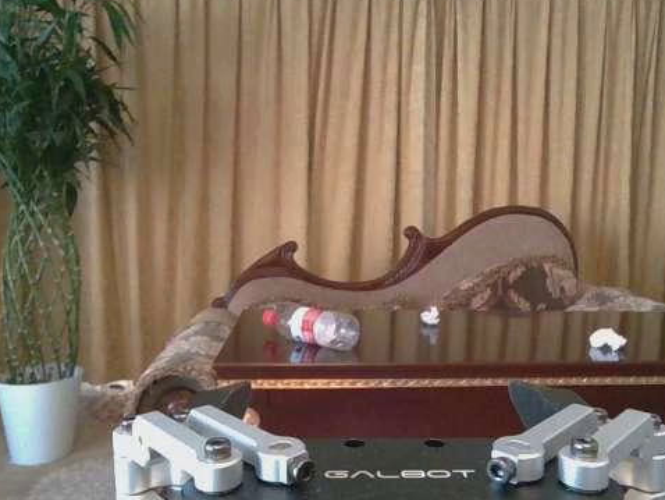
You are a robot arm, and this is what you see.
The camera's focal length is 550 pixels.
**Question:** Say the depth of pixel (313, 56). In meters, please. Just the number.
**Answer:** 2.972

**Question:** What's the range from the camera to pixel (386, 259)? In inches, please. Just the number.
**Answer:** 120.0

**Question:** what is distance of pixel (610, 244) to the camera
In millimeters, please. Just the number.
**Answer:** 3171

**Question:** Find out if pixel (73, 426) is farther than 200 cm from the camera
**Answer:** Yes.

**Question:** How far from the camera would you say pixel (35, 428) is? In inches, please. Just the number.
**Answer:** 88.2

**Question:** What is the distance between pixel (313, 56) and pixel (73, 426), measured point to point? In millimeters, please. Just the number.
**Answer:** 2154

